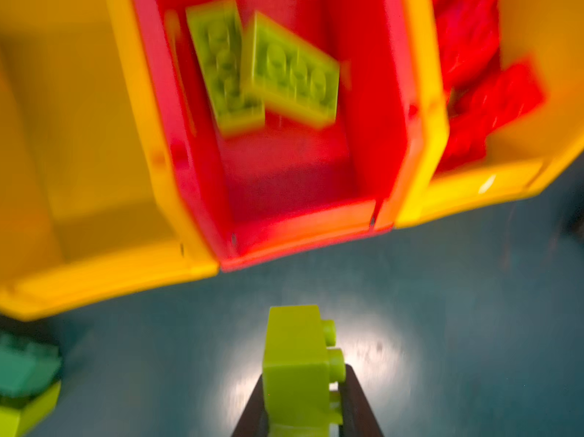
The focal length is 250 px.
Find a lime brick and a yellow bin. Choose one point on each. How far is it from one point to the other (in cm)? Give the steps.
Lime brick: pixel (289, 73), depth ~ 15.0 cm
Yellow bin: pixel (74, 227), depth ~ 17.5 cm
Offset across the image ~ 17.7 cm
Depth offset = 17.5 - 15.0 = 2.5 cm
Straight-line distance = sqrt(offset across the image**2 + depth offset**2) = sqrt(17.7**2 + 2.5**2) = 17.9 cm
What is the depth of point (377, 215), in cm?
15.1
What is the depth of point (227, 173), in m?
0.182
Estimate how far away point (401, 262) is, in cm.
21.0
